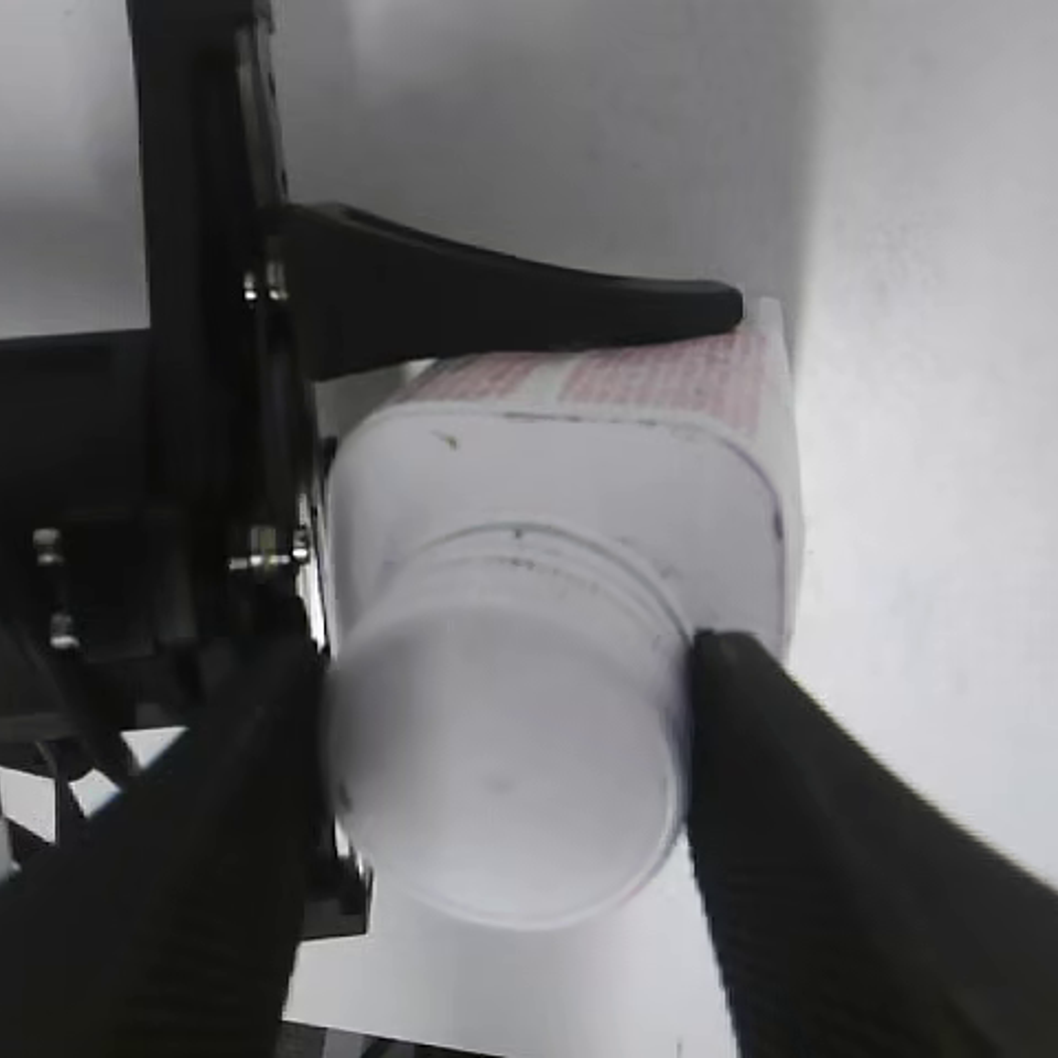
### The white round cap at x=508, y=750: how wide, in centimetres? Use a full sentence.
The physical width of the white round cap at x=508, y=750 comes out to 3.6 centimetres.

